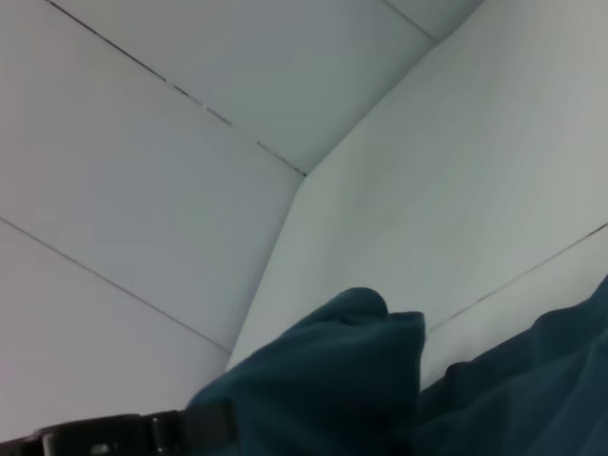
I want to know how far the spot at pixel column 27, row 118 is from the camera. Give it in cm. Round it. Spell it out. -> one hundred seventeen centimetres
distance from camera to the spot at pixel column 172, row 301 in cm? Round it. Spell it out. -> one hundred sixteen centimetres
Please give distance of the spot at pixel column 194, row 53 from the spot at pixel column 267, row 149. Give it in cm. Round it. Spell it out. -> twenty-three centimetres
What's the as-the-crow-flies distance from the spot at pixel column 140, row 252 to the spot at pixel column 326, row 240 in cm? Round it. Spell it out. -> thirty-one centimetres
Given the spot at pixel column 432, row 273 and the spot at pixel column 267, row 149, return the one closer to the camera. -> the spot at pixel column 432, row 273
